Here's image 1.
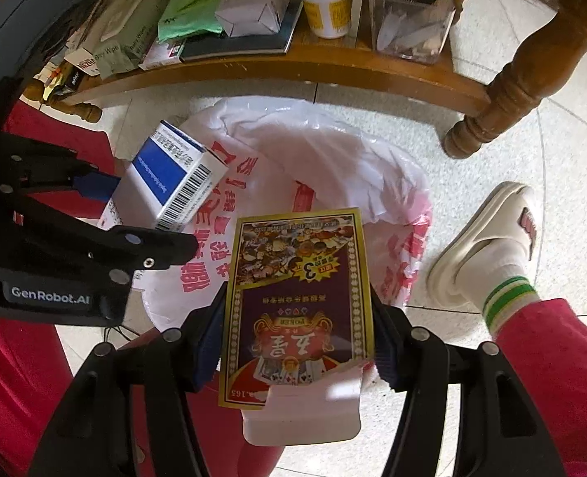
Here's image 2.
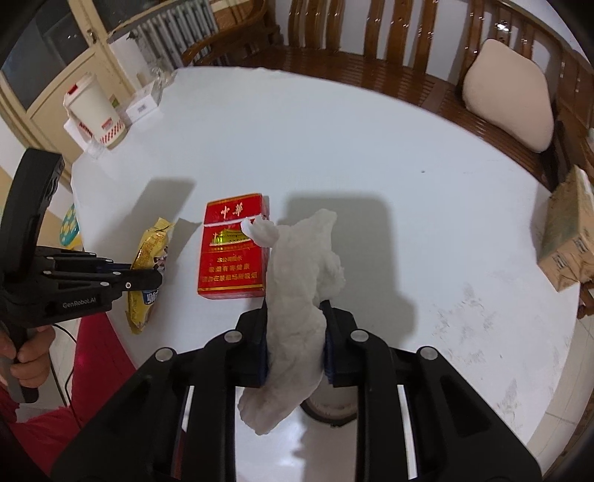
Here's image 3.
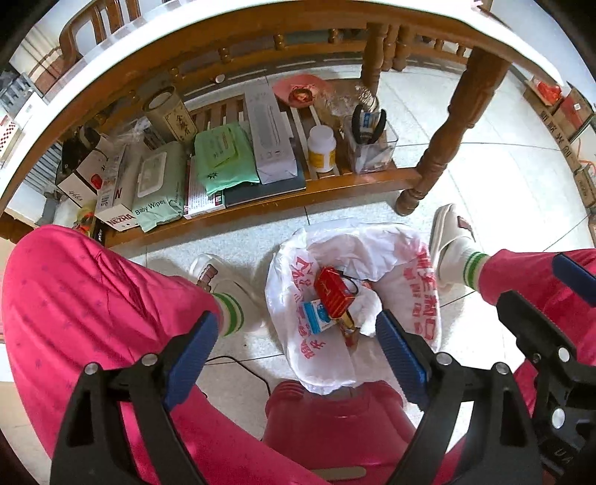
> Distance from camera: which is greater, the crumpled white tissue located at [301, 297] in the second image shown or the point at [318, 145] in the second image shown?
The point at [318, 145] in the second image shown.
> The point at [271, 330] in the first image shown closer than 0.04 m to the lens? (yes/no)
No.
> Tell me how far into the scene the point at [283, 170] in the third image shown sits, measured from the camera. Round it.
0.37 m.
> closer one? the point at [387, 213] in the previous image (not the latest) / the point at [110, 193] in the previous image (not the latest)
The point at [387, 213] in the previous image (not the latest).
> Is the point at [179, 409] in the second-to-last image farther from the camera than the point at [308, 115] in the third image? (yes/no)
No.
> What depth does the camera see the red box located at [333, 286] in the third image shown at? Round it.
0.41 m.
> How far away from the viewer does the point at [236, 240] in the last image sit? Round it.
0.58 m.
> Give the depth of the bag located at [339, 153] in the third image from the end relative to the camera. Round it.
0.19 m.
